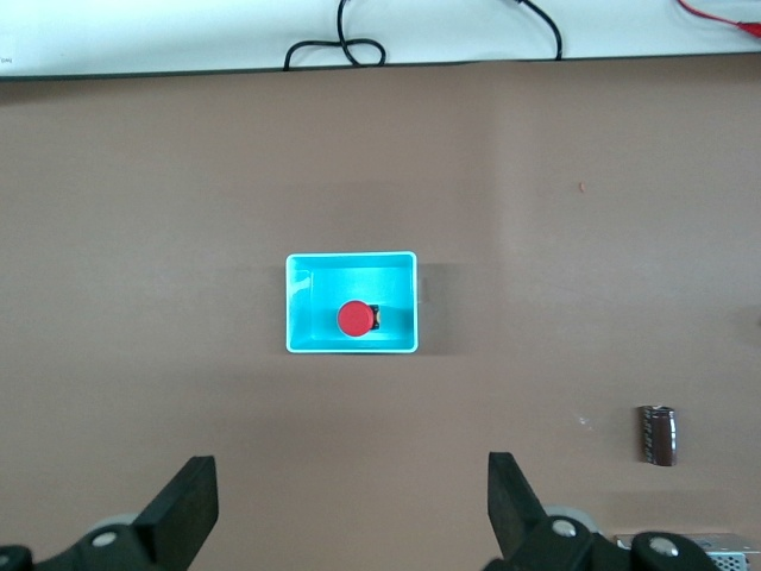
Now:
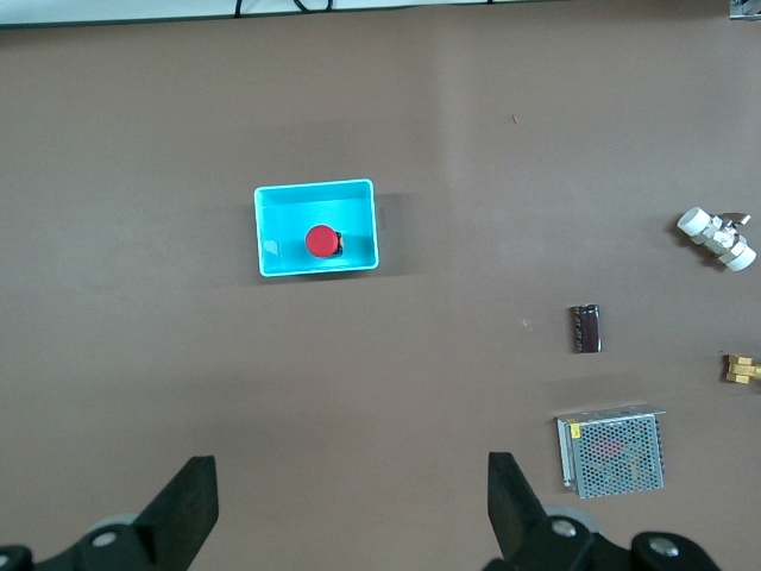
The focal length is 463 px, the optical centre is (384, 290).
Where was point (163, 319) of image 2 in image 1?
[184, 383]
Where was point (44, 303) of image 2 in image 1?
[68, 356]
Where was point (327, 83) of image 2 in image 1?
[374, 142]
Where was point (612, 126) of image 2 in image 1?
[698, 200]
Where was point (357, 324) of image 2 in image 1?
[390, 406]
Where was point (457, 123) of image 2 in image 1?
[515, 189]
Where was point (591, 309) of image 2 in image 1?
[665, 414]
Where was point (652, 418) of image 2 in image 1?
[741, 557]
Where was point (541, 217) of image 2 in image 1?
[608, 300]
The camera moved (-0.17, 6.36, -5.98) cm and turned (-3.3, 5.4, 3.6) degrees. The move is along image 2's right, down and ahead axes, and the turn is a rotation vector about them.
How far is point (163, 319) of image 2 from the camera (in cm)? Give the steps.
Same point in image 1: (184, 383)
Lens distortion: small
Corrected for the turn = (184, 383) rotated by (3.3, -5.4, -3.6) degrees = (138, 373)
Shift in y = 373 - 319 = 54 px
Pixels from centre = 373 - 290 = 83 px
Depth = (focal length * move down - pixels from centre * move ahead) / shift = (463 * 6.36 - 83 * (-5.98)) / 54 = (2944.68 - (-496.34)) / 54 = 3441.02 / 54 = 63.7 cm
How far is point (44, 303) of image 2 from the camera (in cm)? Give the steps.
Same point in image 1: (68, 356)
Lens distortion: small
Corrected for the turn = (68, 356) rotated by (3.3, -5.4, -3.6) degrees = (7, 355)
Shift in y = 355 - 303 = 52 px
Pixels from centre = 355 - 290 = 65 px
Depth = (focal length * move down - pixels from centre * move ahead) / shift = (463 * 6.36 - 65 * (-5.98)) / 52 = (2944.68 - (-388.7)) / 52 = 3333.38 / 52 = 64.1 cm
